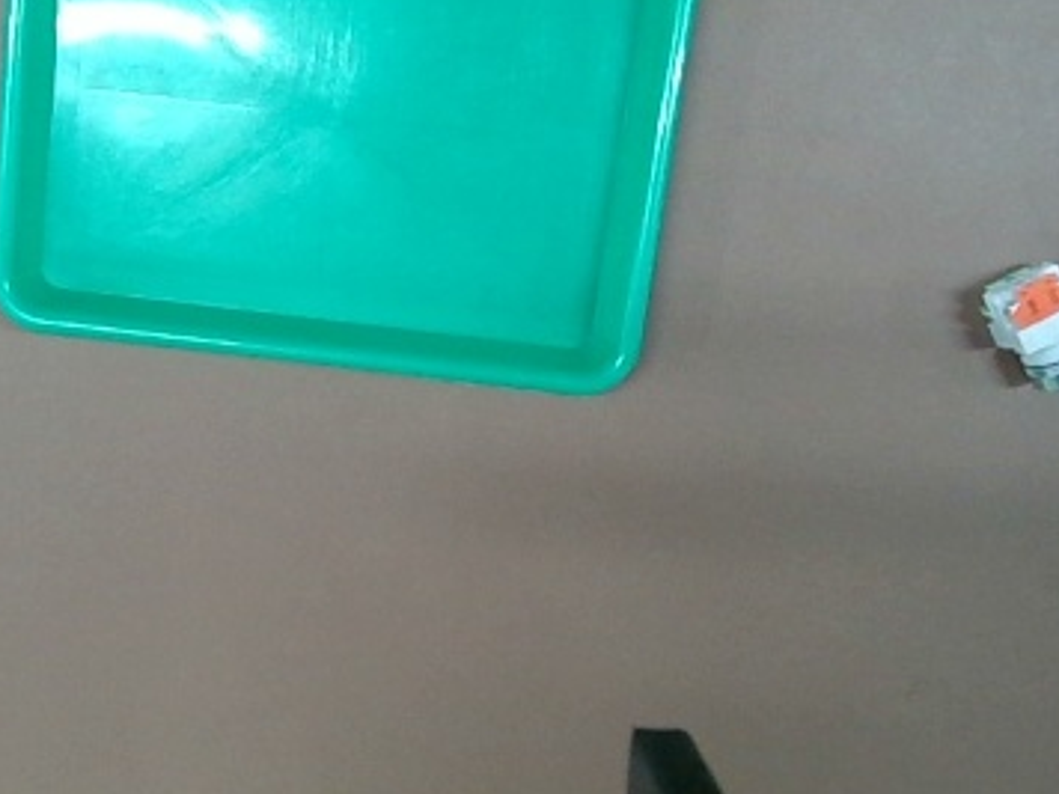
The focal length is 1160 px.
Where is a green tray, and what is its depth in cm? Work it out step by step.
Location: (352, 105)
Edge pixels: (3, 69), (673, 147)
Apparent size = √((673 − 3)² + (147 − 69)²) = 675 px
Actual size ≈ 33.7 cm
Distance = focal length × actual size ÷ apparent size = 1160 × 33.7 ÷ 675 = 57.9 cm
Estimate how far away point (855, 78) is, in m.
0.594
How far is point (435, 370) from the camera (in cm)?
59.9
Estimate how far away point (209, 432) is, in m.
0.629
